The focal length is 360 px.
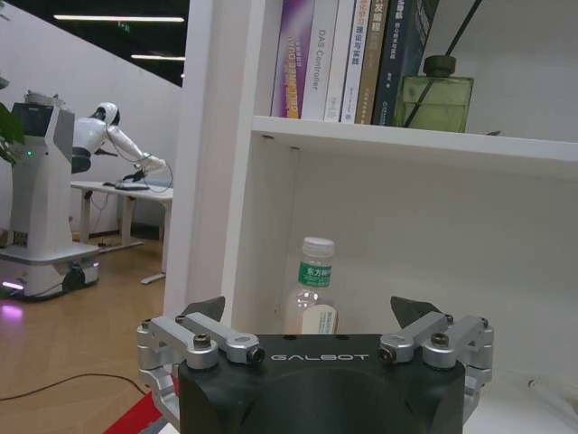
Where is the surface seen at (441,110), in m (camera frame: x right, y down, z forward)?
(0.201, -0.147, 0.469)

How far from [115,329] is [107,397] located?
64.4 centimetres

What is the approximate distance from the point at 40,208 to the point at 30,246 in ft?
0.848

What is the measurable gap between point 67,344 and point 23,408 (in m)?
0.498

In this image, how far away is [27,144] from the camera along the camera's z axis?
2.210 metres

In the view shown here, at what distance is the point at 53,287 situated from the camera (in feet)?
7.715

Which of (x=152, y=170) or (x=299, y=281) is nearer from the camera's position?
(x=299, y=281)

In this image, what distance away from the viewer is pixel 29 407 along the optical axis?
1.396 m

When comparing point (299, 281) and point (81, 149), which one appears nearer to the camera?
point (299, 281)

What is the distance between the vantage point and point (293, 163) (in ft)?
2.045

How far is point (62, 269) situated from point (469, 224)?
261.3cm

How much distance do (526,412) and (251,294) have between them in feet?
1.348

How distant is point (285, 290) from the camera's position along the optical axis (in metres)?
0.681

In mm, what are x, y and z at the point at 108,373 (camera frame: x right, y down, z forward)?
(-854, 717, 1663)

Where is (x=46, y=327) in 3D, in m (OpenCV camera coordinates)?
(-1.380, 0.601, 1.999)

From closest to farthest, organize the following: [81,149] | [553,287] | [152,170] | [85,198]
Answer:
[553,287], [81,149], [152,170], [85,198]

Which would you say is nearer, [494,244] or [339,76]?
[339,76]

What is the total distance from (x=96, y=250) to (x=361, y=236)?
2.600 metres

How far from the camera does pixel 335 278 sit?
65.5 centimetres

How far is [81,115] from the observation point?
12.164 feet

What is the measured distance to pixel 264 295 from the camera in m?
0.577

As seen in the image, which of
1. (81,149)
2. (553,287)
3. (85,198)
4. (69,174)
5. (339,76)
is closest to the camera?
(339,76)

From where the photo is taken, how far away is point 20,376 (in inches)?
61.58
